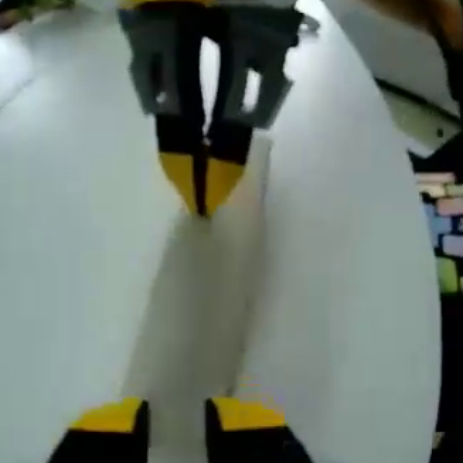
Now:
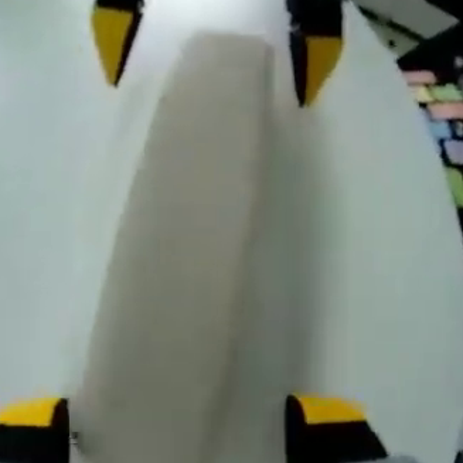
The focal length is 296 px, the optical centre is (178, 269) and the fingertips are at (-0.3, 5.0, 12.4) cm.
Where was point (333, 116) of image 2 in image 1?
[331, 200]
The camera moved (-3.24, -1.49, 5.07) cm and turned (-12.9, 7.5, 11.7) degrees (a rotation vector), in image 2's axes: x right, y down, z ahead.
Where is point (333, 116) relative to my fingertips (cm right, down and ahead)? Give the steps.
Match in image 1: (331, 200)
Lens distortion: too large to triangulate
Depth by eye ≈ 15.7 cm
Right of the camera ≈ 10.2 cm
Down from the camera ≈ -10.0 cm
Offset = (right, down, depth) − fingertips = (10.2, -10.0, 15.7) − (-0.3, 5.0, 12.4) = (10.5, -15.0, 3.3) cm
Between the fingers? no
